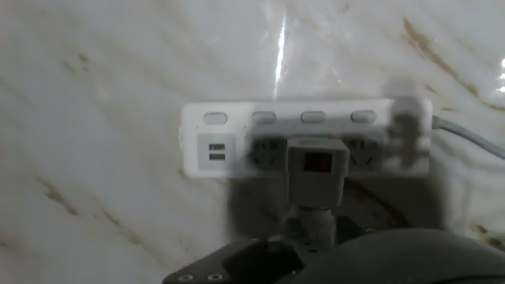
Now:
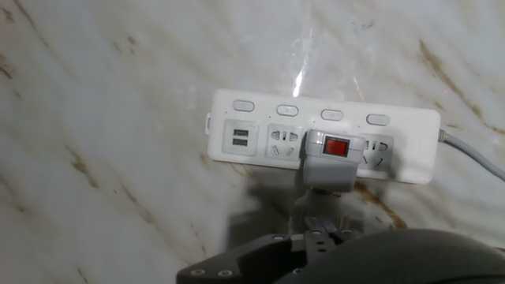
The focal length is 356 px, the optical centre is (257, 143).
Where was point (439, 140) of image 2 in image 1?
[434, 128]
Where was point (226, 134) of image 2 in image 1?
[200, 150]
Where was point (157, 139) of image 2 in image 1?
[131, 159]
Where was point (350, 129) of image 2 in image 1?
[334, 130]
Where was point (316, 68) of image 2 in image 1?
[292, 63]
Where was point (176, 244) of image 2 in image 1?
[167, 264]
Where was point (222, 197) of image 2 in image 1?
[209, 211]
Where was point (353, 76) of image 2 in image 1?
[334, 67]
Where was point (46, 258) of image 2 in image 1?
out of view
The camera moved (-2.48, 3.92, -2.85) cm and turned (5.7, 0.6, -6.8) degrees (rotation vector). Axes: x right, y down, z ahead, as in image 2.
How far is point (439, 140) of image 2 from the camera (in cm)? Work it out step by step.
Match in image 1: (434, 128)
Lens distortion: small
Without the rotation = (434, 128) rotated by (-5.7, -0.6, 6.8) degrees = (428, 184)
Shift in y = 184 - 140 = 44 px
Pixels from centre = 184 - 143 = 41 px
Depth = (focal length * move down - pixels from centre * move ahead) / shift = (356 * 3.92 - 41 * (-2.85)) / 44 = (1395.52 - (-116.85)) / 44 = 1512.37 / 44 = 34.4 cm
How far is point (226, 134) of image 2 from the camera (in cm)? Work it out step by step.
Match in image 1: (200, 150)
Lens distortion: small
Without the rotation = (200, 150) rotated by (-5.7, -0.6, 6.8) degrees = (193, 178)
Shift in y = 178 - 134 = 44 px
Pixels from centre = 178 - 143 = 35 px
Depth = (focal length * move down - pixels from centre * move ahead) / shift = (356 * 3.92 - 35 * (-2.85)) / 44 = (1395.52 - (-99.75)) / 44 = 1495.27 / 44 = 34.0 cm
